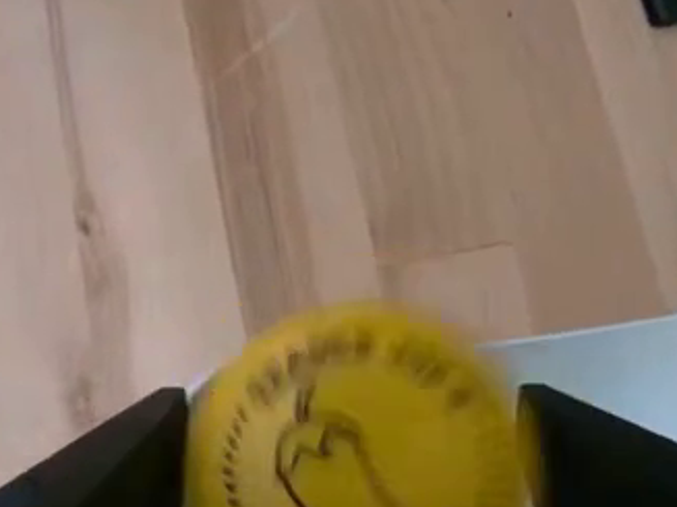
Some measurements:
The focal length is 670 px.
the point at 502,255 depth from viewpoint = 9.1 in
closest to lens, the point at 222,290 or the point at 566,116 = the point at 222,290
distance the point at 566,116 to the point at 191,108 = 5.2 in
